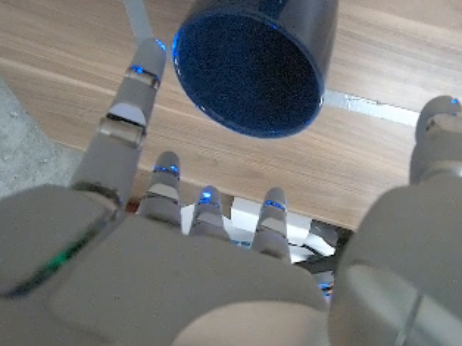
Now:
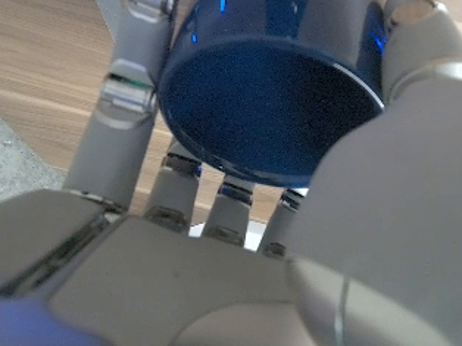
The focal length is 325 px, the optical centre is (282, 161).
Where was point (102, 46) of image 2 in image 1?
[118, 26]
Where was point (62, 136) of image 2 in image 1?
[68, 109]
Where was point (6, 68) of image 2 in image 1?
[25, 42]
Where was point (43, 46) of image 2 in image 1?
[64, 23]
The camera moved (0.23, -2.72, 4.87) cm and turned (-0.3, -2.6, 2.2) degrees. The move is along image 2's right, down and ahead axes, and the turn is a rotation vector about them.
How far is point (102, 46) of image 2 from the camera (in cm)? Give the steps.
Same point in image 1: (118, 26)
Lens distortion: small, but non-square pixels can throw off triangulation
Estimated depth ≈ 26.4 cm
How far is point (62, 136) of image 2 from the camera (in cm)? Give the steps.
Same point in image 1: (68, 109)
Lens distortion: small, but non-square pixels can throw off triangulation
Estimated depth ≈ 40.7 cm
